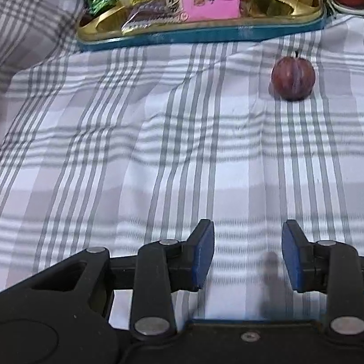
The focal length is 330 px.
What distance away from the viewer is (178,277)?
0.10 meters

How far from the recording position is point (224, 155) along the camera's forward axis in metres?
0.26

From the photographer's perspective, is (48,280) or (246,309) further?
(246,309)

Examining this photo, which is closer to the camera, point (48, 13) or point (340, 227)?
point (340, 227)

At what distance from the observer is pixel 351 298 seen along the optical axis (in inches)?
2.65

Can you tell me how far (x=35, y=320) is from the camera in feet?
0.21

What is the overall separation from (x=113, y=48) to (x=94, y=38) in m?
0.03

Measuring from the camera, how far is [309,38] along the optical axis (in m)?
0.30

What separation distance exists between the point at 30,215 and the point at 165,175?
127 mm

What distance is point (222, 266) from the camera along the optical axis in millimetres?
213

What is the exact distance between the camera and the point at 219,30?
1.076 ft

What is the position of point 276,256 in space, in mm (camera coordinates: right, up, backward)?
(61, -50, -209)

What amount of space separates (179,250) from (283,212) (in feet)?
0.44

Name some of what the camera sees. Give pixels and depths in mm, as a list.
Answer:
- bed (294, 171): 240 mm
- plum (293, 78): 260 mm
- snack tray (204, 31): 331 mm

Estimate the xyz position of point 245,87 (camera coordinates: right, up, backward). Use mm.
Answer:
(57, 87, -295)

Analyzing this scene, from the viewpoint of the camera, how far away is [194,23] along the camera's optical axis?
0.33 metres

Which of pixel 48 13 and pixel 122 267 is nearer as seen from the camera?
pixel 122 267

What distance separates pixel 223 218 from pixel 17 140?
0.24 meters
